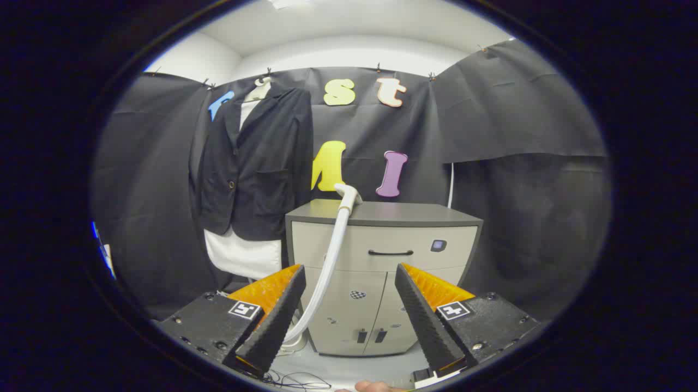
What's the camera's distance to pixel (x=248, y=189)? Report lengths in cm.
About 47 centimeters
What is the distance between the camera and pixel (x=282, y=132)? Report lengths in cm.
About 49 centimeters
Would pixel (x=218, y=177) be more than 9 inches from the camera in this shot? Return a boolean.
True
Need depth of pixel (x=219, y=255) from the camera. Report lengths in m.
About 0.46 meters
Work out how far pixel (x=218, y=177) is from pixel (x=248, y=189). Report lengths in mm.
About 141 millimeters
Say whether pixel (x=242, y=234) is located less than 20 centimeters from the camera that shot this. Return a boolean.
False
